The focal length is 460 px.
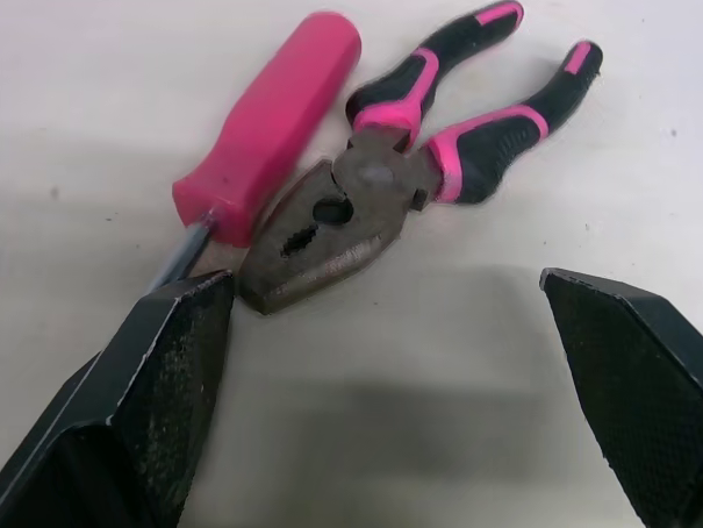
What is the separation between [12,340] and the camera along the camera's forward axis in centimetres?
9.4

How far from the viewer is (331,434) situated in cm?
9.1

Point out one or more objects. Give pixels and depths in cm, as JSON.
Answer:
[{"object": "pliers", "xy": [438, 172], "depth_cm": 11.1}]

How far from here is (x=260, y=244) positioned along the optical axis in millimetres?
98

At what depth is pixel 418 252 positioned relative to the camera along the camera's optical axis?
115 mm

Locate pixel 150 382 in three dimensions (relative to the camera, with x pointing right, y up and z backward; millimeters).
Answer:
(-27, -16, -61)

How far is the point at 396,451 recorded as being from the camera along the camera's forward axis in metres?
0.09

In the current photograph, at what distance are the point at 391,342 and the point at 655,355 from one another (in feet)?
0.17

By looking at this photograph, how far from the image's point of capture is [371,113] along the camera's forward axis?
117mm

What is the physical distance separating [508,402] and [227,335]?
2.39 inches

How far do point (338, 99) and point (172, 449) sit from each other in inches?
4.26

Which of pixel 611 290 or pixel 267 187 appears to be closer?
pixel 611 290

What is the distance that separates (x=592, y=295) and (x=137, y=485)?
7.8 cm

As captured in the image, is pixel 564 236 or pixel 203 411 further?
pixel 564 236

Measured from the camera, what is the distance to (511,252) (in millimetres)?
117

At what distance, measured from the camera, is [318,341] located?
102mm

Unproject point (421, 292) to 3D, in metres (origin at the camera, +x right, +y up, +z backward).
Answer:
(0.017, -0.007, -0.110)
